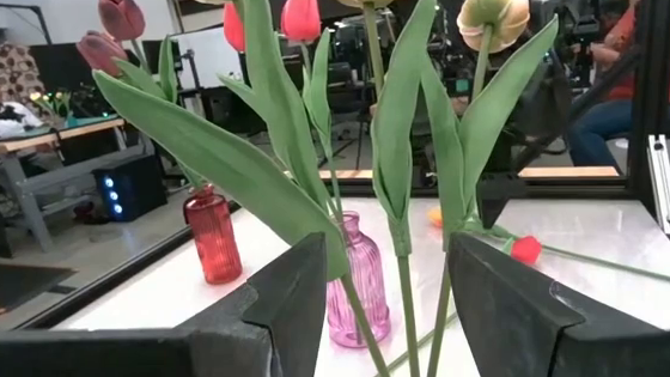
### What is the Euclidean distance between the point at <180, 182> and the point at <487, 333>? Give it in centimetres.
423.3

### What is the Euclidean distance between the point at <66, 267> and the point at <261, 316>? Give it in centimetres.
321.3

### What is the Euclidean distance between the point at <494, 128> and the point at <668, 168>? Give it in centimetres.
52.8

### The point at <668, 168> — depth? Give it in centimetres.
52.5

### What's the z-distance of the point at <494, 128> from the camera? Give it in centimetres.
17.9

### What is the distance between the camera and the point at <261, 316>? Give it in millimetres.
62

